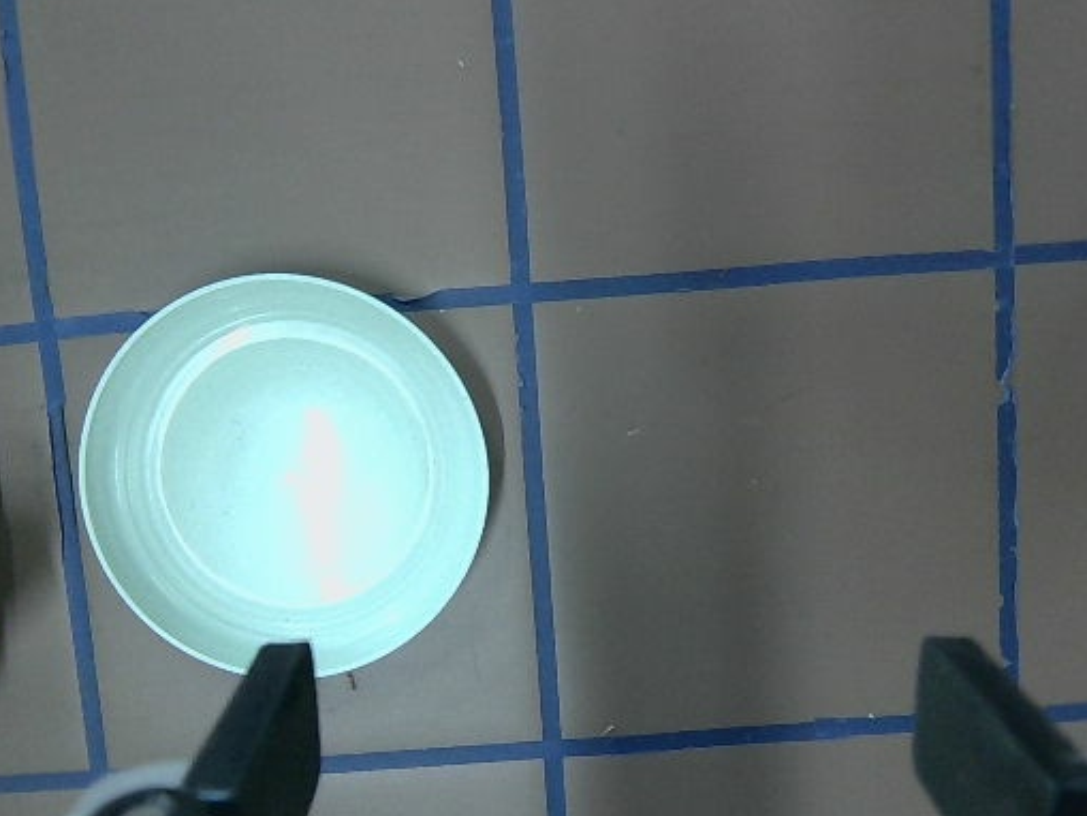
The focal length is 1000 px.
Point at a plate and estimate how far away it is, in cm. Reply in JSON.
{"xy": [285, 456], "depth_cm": 49.8}
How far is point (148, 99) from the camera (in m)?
0.48
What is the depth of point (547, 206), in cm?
48.9
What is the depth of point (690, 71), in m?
0.48
